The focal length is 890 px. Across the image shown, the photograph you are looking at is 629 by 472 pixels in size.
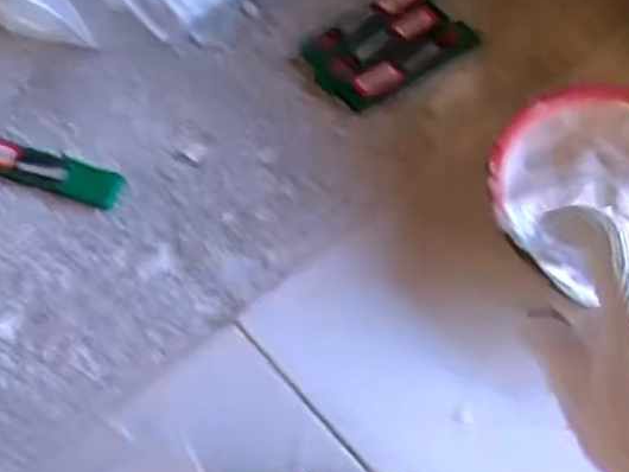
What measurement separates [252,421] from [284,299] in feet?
0.268

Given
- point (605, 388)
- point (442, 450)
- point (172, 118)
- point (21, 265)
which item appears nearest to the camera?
point (605, 388)

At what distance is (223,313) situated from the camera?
53.7 centimetres

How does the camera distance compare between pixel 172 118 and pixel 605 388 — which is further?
pixel 172 118

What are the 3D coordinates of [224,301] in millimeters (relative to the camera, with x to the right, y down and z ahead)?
(-55, 40, 542)

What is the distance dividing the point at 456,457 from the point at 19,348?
25.9 centimetres

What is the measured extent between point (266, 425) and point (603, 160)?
0.264m

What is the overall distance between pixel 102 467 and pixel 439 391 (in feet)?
0.638

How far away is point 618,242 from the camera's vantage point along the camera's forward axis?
0.382 metres

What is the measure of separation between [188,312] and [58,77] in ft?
0.682

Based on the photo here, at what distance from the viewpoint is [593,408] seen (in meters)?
0.374

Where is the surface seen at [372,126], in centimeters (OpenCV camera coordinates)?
(4.0, -7.6, 62.1)

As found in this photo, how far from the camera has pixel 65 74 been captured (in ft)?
2.070

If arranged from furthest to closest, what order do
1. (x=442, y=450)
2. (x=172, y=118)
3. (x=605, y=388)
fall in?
(x=172, y=118) > (x=442, y=450) > (x=605, y=388)

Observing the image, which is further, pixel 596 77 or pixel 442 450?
pixel 596 77

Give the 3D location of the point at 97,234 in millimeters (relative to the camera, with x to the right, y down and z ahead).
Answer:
(-137, -1, 564)

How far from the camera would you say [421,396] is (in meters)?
0.517

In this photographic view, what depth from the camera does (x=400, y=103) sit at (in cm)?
63.1

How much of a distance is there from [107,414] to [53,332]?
0.207 ft

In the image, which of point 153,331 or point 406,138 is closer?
point 153,331

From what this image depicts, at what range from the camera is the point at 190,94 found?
2.054 ft

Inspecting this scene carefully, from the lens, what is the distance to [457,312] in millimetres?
544

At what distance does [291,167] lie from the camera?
0.598 m
